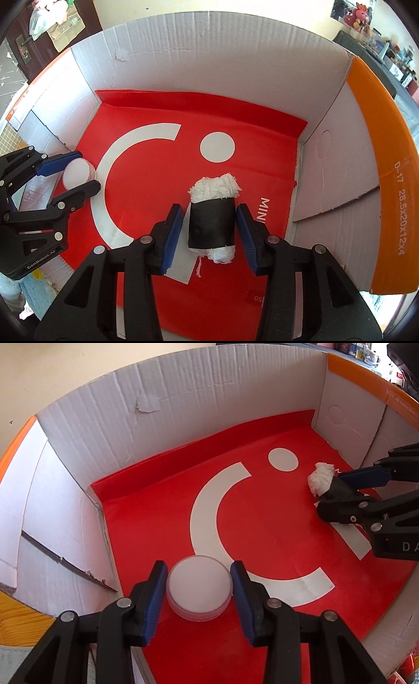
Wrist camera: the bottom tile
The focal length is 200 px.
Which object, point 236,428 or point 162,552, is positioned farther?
point 236,428

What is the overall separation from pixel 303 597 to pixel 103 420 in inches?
7.65

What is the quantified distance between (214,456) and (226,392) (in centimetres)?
6.3

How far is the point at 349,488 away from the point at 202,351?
0.534ft

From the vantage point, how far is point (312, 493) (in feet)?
0.50

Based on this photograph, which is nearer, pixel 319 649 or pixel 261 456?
pixel 319 649

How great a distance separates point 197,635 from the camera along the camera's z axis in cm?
10.6

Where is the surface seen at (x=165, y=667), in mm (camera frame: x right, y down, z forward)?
(-26, 98, 94)

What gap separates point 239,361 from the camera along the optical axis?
13.6 cm

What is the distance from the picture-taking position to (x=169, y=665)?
0.313 feet

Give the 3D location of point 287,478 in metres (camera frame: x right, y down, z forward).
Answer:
(0.070, -0.032, 0.166)

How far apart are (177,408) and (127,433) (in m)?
0.05

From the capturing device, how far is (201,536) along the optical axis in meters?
0.14

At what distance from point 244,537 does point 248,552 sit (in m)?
0.01

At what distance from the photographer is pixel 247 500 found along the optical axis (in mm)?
156

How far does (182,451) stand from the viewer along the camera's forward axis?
0.565 feet

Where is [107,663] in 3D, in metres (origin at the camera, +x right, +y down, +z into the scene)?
(-0.029, 0.044, 0.040)

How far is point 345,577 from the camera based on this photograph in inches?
4.59

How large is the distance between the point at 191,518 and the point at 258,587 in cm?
8.0

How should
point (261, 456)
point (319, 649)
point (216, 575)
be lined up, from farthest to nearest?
point (261, 456), point (216, 575), point (319, 649)

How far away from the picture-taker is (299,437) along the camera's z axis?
0.20 m

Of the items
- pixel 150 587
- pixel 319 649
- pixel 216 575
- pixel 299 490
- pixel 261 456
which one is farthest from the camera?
pixel 261 456

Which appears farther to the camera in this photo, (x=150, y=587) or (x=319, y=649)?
(x=150, y=587)
